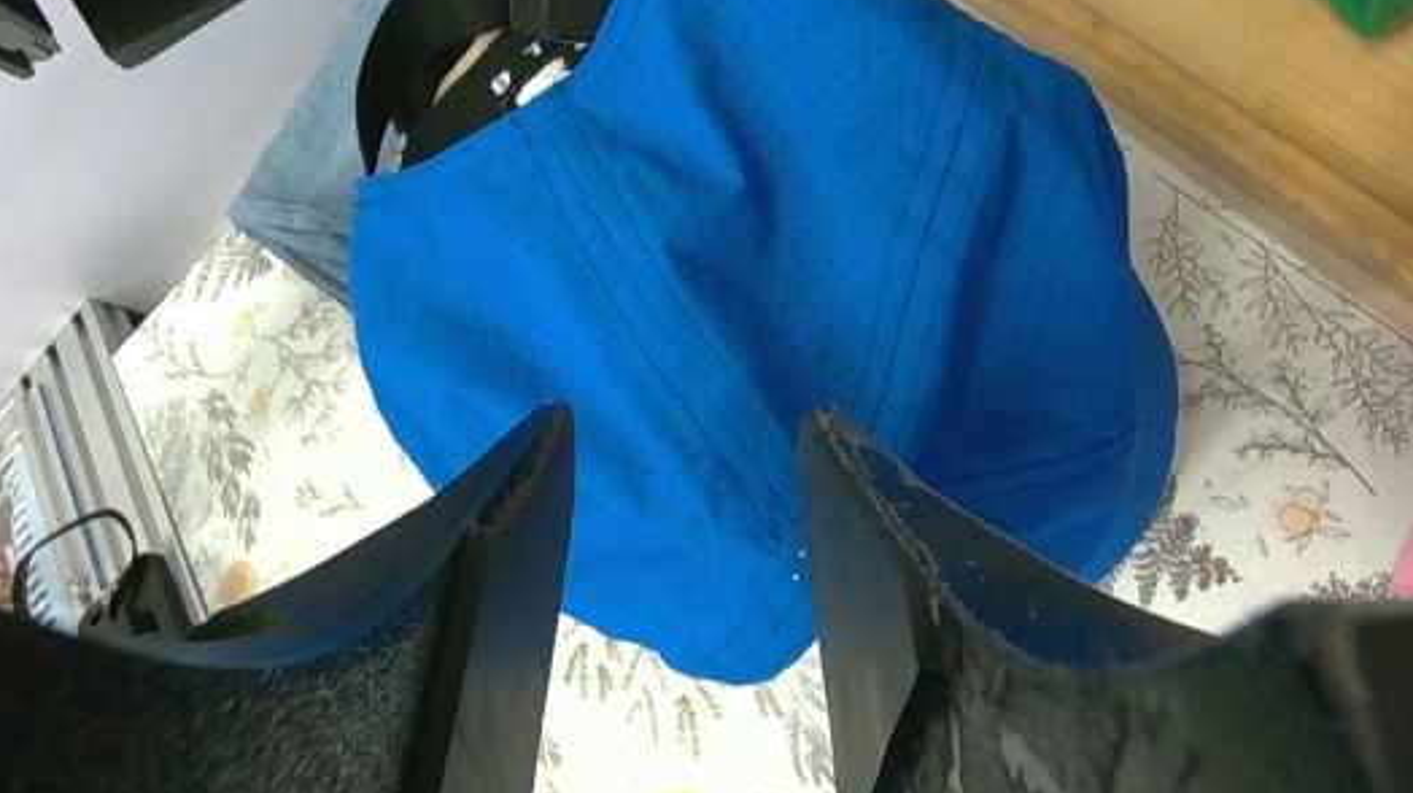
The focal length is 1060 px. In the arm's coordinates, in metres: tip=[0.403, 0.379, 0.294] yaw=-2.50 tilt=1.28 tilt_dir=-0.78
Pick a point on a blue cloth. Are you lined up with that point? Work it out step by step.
Blue cloth: pixel (804, 192)
Spot straight below the gripper: (1045, 596)
Error right in the image ~ 0.002 m
Error up in the image ~ 0.056 m
Image right, in the arm's axes = (cos(yaw), sin(yaw)) = (cos(-2.50), sin(-2.50)) = (-0.801, -0.598)
Image up, in the arm's axes = (-sin(yaw), cos(yaw)) = (0.598, -0.801)
Move = error right * image right + error up * image up = 0.002 * (-0.801, -0.598) + 0.056 * (0.598, -0.801) = (0.032, -0.046) m
Target = tip + move = (0.403, 0.379) + (0.032, -0.046) = (0.435, 0.333) m
Length of the move = sqrt(0.032**2 + (-0.046)**2) = 0.056 m
Lined up (within 0.02 m)? 0.056 >= 0.02, so no
